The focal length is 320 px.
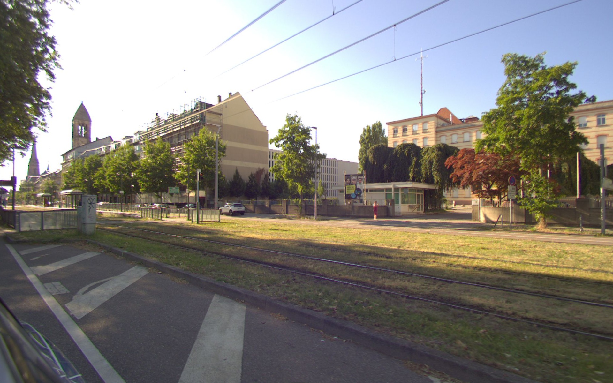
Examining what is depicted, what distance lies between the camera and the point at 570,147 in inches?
727

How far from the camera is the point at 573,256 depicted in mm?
8757

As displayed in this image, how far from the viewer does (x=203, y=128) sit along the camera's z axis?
54.0 m

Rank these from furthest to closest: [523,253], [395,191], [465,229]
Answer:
1. [395,191]
2. [465,229]
3. [523,253]

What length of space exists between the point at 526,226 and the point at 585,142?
20.8ft

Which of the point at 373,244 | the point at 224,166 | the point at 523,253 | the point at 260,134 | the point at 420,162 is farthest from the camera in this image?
the point at 260,134

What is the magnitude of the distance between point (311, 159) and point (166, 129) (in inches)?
1812

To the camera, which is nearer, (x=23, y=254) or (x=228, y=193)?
(x=23, y=254)

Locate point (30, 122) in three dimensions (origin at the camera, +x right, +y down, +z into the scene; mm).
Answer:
(-33301, -8112, 39071)

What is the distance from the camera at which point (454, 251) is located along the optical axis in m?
9.37

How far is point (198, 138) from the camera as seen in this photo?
4603cm

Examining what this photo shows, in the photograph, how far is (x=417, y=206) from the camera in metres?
34.2

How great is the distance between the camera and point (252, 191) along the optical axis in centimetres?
5707

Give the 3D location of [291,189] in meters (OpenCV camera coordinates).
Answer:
(-1.99, -0.11, 64.88)

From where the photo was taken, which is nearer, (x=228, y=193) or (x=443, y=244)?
(x=443, y=244)

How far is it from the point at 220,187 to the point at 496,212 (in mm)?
40251

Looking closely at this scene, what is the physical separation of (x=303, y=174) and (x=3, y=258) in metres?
25.9

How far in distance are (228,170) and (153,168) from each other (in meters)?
12.4

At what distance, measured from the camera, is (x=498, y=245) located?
37.1ft

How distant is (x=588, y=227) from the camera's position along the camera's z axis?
20.0m

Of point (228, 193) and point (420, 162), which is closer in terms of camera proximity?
point (420, 162)

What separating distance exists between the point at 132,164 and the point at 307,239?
51.5 meters

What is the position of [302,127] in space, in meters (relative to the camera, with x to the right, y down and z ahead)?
(0.03, -5.71, 29.97)
